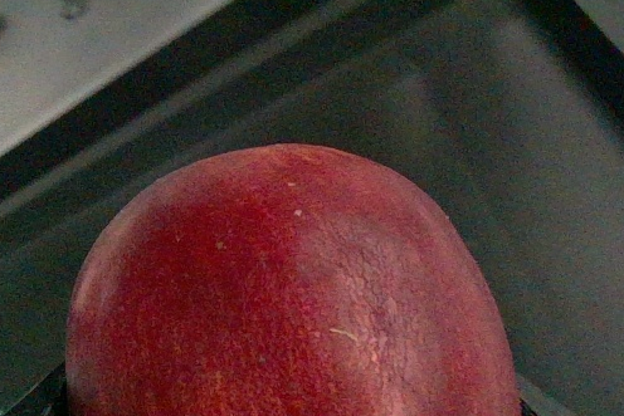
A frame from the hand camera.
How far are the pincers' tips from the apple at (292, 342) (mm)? It measures 41 mm.
